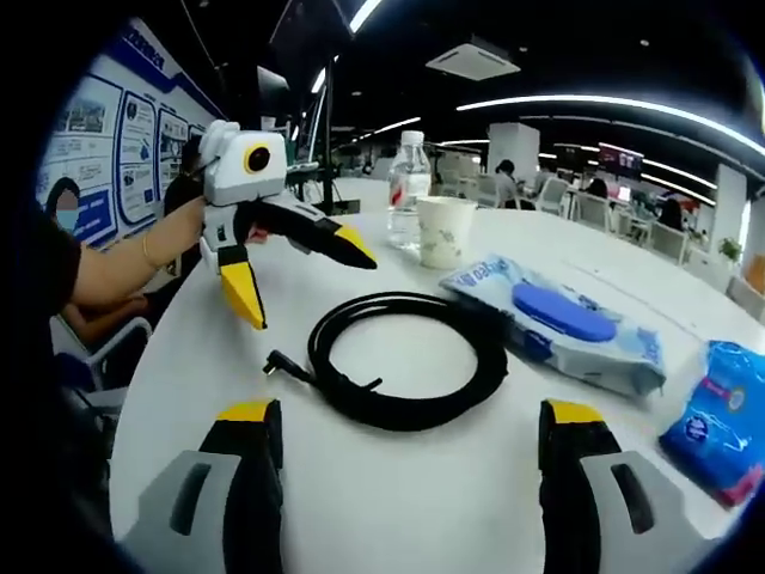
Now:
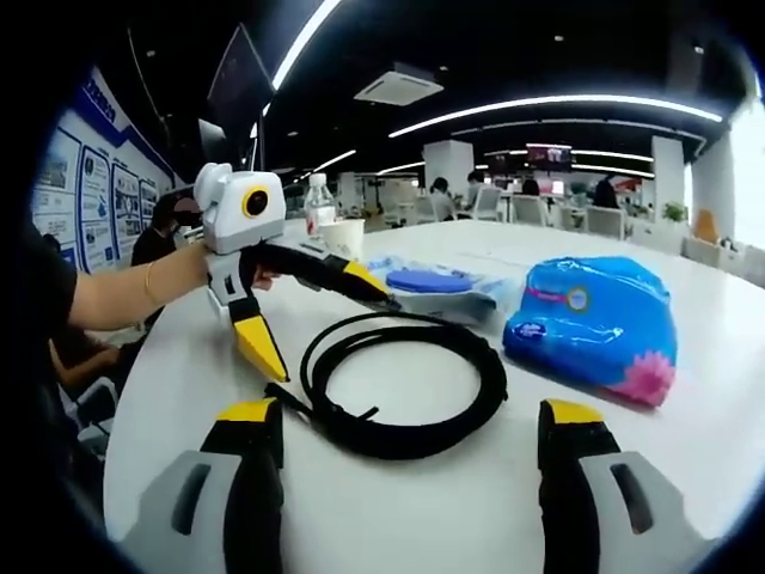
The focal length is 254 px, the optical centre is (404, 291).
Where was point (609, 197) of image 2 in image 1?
[675, 218]
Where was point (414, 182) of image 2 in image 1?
[475, 158]
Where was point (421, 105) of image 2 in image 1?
[494, 83]
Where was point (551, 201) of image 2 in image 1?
[613, 206]
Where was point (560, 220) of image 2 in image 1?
[619, 227]
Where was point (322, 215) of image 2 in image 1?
[414, 183]
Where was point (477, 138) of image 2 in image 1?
[546, 126]
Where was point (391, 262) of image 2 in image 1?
[508, 266]
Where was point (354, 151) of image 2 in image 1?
[418, 118]
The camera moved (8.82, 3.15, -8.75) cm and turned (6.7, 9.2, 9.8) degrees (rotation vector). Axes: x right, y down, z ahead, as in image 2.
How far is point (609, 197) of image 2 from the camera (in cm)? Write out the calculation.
Same point in image 1: (675, 218)
Lens distortion: too large to triangulate
Depth by eye ≈ 183.2 cm
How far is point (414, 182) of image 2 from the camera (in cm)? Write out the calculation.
Same point in image 1: (475, 158)
Lens distortion: too large to triangulate
Depth by eye ≈ 507.8 cm
